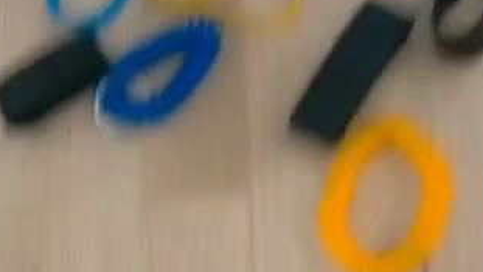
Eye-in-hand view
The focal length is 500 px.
Operator: Would nudging the blue coil at [159, 73] leftward in the camera's view give it more room from the black block at [351, 67]?
1: yes
2: no
Robot: 1
Operator: If the blue coil at [159, 73] and the black block at [351, 67] traded places, would the black block at [351, 67] end up to the left or right of the blue coil at [159, 73]?
1: right
2: left
Robot: 2
